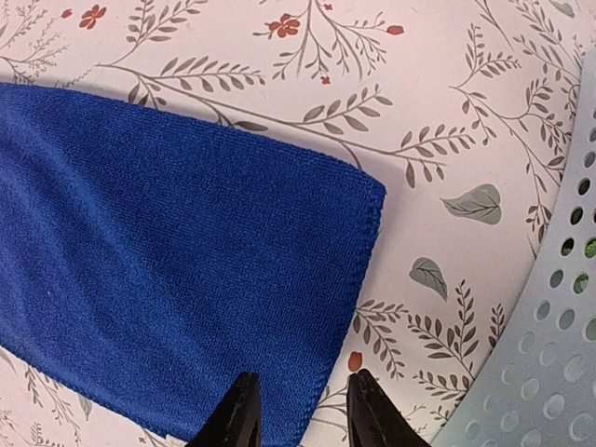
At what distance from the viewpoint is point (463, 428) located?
0.360ft

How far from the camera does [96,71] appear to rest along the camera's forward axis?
12.2cm

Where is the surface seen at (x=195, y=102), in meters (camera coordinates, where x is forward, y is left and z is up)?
(0.123, 0.044, 0.050)

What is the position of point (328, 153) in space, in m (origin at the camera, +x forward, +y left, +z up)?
(0.124, -0.011, 0.027)

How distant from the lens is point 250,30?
123 mm

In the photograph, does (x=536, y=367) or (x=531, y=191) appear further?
(x=531, y=191)

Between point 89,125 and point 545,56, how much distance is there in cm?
23.9

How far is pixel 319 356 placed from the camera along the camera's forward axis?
12.1 cm

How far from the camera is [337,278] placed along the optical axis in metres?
0.121

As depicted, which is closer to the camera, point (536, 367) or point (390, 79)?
point (536, 367)

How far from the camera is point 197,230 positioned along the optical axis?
4.73 inches

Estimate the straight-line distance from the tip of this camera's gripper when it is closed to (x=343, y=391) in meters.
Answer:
0.043

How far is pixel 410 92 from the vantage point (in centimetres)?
12.4

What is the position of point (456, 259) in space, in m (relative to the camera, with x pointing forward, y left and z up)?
(0.125, -0.068, -0.016)

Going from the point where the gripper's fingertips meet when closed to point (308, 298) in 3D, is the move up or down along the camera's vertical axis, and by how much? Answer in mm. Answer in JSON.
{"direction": "up", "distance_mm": 23}

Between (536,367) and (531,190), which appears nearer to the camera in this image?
(536,367)

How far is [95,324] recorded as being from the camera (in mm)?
118

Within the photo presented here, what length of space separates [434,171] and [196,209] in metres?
0.099

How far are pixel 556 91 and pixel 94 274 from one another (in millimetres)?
252

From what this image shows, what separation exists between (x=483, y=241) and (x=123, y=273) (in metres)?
0.158

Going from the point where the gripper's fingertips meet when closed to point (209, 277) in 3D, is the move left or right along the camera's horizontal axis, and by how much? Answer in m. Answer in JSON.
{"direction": "left", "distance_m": 0.037}

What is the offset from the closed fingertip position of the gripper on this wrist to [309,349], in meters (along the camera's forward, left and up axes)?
(0.028, -0.003, 0.001)

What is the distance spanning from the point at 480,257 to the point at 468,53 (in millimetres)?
98

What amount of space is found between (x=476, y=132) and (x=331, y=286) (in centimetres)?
9.4

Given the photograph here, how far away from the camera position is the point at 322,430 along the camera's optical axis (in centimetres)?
12.5
